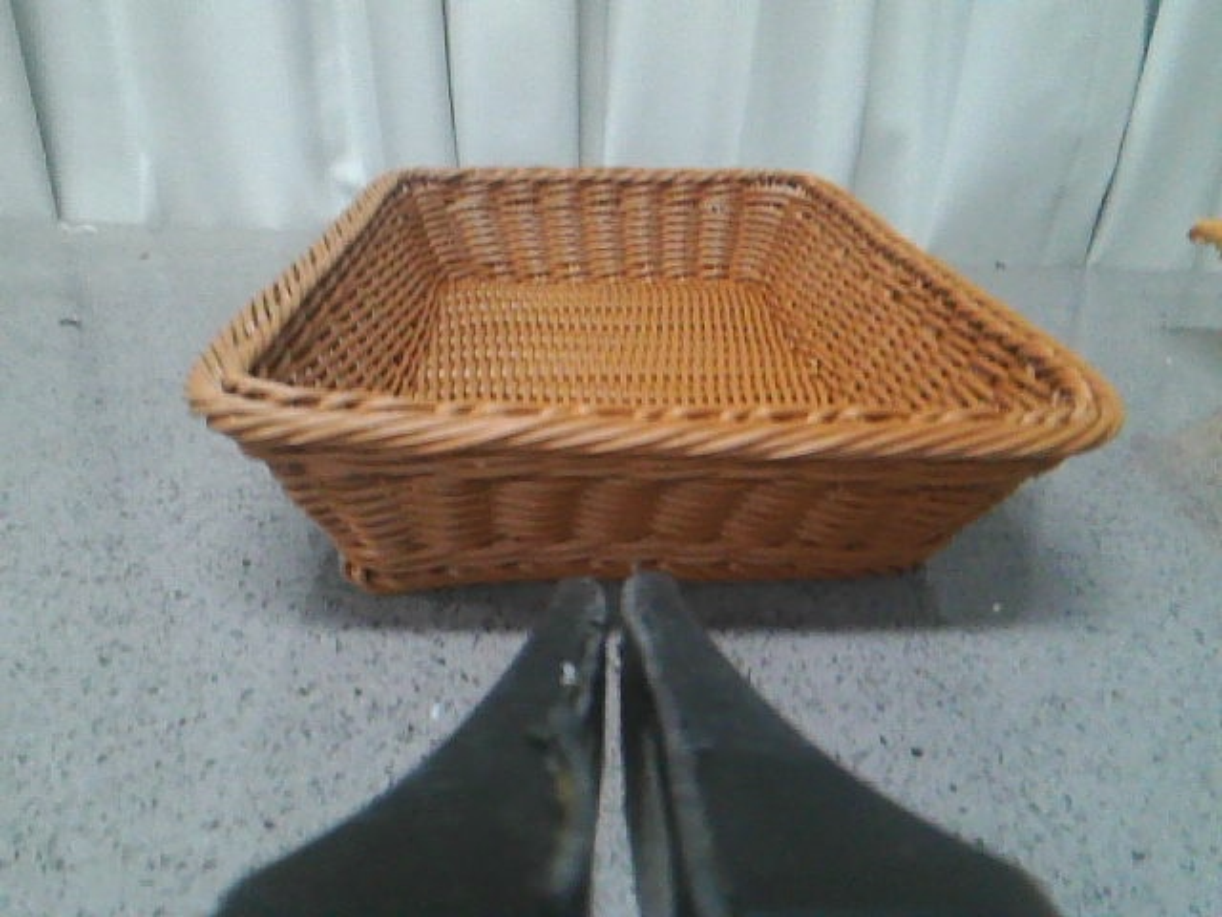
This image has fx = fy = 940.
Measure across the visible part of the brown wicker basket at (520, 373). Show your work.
Actual span ~ 24.1 cm
Edge pixels: (189, 388), (1075, 358)
Apparent span = sqrt((1075 - 189)**2 + (388 - 358)**2) = 887 px
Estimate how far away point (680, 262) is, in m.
0.524
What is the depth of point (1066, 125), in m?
0.591
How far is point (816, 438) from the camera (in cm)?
22.4
